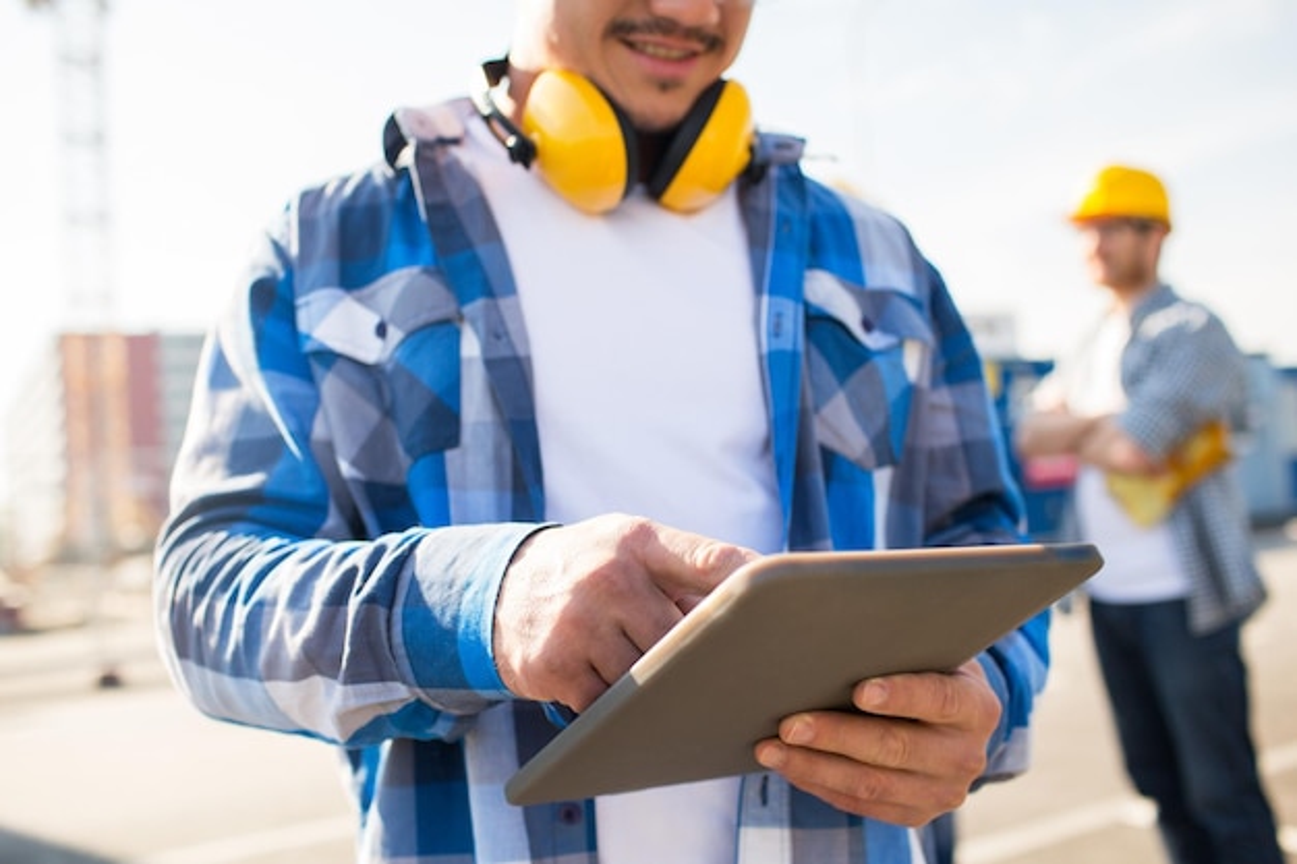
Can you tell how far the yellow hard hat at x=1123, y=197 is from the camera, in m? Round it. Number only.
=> 4.4
